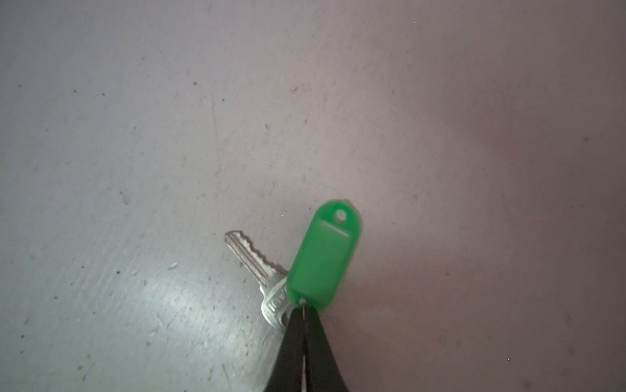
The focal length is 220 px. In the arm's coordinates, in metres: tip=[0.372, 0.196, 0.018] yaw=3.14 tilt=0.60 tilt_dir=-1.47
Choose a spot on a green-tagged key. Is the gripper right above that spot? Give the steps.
Green-tagged key: pixel (331, 237)
Where the gripper would land: (305, 312)
Error right in the image ~ 0.012 m
Error up in the image ~ 0.033 m
Image right, in the arm's axes = (cos(yaw), sin(yaw)) = (cos(3.14), sin(3.14)) = (-1.000, 0.002)
Image up, in the arm's axes = (-sin(yaw), cos(yaw)) = (-0.002, -1.000)
Move = error right * image right + error up * image up = 0.012 * (-1.000, 0.002) + 0.033 * (-0.002, -1.000) = (-0.012, -0.033) m
New position = tip + move = (0.372, 0.196) + (-0.012, -0.033) = (0.360, 0.163) m
Length of the move = sqrt((-0.012)**2 + (-0.033)**2) = 0.035 m
Lined up (within 0.02 m)? 0.035 >= 0.02, so no
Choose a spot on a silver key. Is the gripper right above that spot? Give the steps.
Silver key: pixel (277, 308)
Where the gripper would land: (305, 312)
Error right in the image ~ -0.014 m
Error up in the image ~ 0.001 m
Image right, in the arm's axes = (cos(yaw), sin(yaw)) = (cos(3.14), sin(3.14)) = (-1.000, 0.002)
Image up, in the arm's axes = (-sin(yaw), cos(yaw)) = (-0.002, -1.000)
Move = error right * image right + error up * image up = -0.014 * (-1.000, 0.002) + 0.001 * (-0.002, -1.000) = (0.014, -0.001) m
New position = tip + move = (0.372, 0.196) + (0.014, -0.001) = (0.386, 0.195) m
Length of the move = sqrt(0.014**2 + (-0.001)**2) = 0.014 m
Lined up (within 0.02 m)? 0.014 < 0.02, so yes
